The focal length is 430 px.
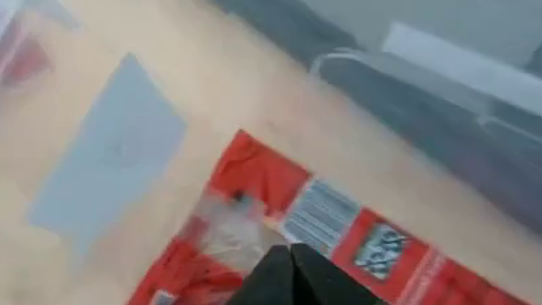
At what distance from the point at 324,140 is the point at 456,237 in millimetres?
80

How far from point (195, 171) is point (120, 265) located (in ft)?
0.206

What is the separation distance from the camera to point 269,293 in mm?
74

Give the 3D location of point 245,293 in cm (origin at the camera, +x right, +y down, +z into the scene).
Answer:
(-0.5, 2.5, 7.4)

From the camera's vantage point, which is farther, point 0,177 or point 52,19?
point 52,19

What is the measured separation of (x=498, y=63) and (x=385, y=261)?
0.120 meters

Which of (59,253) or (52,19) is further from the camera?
(52,19)

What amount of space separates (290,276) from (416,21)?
0.654ft

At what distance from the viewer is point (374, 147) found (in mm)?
226

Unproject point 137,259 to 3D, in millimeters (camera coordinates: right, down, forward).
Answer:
(-69, 55, 215)

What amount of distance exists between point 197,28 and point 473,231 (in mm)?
182

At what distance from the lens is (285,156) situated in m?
0.226

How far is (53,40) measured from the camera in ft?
0.837

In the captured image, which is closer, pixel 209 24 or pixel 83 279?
pixel 83 279

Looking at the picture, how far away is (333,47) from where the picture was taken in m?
0.241

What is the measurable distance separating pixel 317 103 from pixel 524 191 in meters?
0.110

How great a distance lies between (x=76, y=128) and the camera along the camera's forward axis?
0.782 ft

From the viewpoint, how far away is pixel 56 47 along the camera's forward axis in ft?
0.833

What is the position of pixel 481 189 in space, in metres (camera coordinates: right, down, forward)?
(0.103, 0.019, 0.216)

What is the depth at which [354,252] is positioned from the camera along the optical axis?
20.6 cm

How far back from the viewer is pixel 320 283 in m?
0.080
